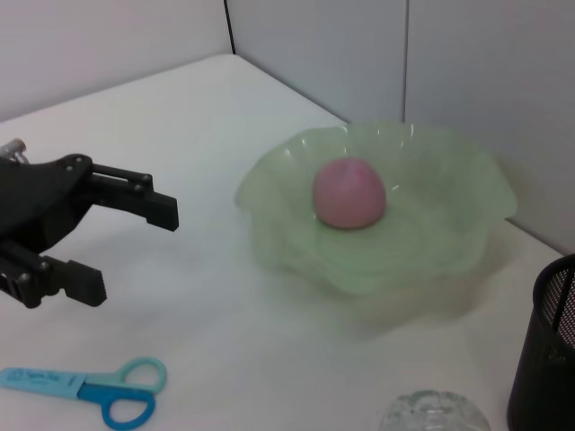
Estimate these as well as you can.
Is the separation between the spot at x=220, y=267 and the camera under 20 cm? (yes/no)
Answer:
no
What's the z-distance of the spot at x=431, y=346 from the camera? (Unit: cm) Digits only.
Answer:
37.5
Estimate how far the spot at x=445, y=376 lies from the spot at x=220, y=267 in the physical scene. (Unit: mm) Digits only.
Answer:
200
